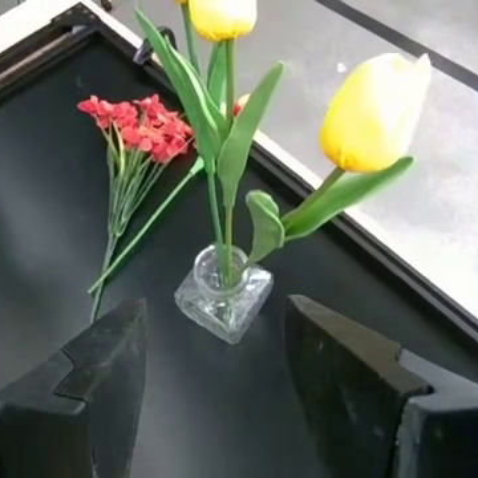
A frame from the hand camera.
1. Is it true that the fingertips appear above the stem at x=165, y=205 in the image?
no
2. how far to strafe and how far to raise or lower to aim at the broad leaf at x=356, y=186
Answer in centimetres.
right: 7.4, then up: 0.6
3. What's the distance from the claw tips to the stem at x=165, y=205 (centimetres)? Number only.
42.0
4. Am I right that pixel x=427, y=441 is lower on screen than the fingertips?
yes
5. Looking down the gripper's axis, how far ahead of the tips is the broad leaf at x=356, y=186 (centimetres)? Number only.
11.3
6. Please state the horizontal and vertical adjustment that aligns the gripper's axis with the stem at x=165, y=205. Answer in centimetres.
left: 3.4, then down: 8.9
